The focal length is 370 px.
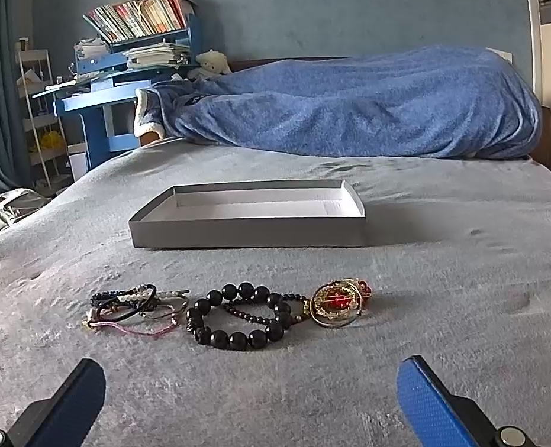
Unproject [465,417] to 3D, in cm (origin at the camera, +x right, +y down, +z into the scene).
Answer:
(4.9, 4.7, 7.3)

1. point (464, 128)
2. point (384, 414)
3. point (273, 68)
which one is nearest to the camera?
point (384, 414)

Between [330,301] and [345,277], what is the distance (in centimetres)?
6.1

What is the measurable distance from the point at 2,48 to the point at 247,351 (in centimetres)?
244.7

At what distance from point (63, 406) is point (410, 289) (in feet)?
1.055

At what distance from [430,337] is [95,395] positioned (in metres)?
0.248

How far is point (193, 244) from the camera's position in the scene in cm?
44.0

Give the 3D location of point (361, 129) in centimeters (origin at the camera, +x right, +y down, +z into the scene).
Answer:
(27.0, -29.7, 110.1)

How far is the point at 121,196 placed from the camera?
2.342 feet

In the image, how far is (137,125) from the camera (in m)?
1.224

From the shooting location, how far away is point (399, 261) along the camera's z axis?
394 mm

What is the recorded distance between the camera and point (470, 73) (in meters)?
1.012

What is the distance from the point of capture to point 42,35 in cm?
193.8

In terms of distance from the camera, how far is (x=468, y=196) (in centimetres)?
64.4

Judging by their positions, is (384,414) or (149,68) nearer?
(384,414)

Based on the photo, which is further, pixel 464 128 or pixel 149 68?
pixel 149 68

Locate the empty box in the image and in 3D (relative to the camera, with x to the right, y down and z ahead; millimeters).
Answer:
[250,224], at (-30, 1, 426)

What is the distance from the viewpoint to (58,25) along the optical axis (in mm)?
1905
